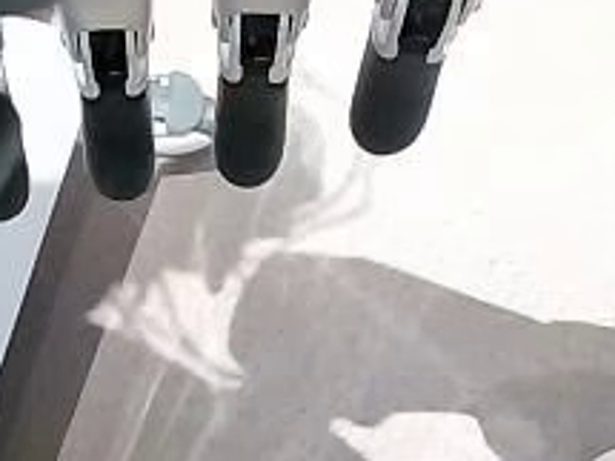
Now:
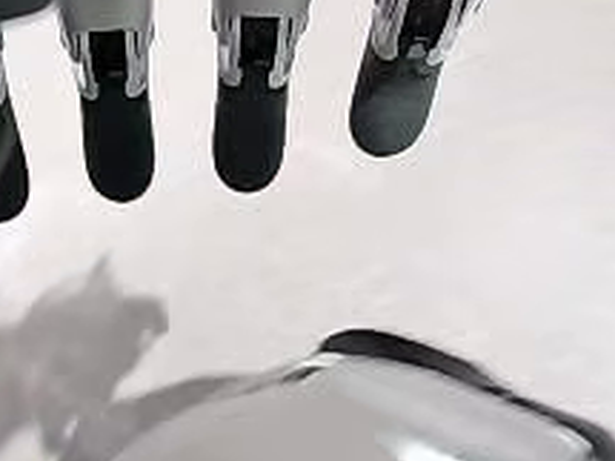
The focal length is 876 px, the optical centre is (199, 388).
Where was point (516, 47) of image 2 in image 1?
out of view
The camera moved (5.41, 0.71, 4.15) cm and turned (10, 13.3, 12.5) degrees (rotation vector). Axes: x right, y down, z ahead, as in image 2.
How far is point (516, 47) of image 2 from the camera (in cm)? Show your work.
In image 1: out of view, so can't triangulate
Depth ≈ 59.6 cm
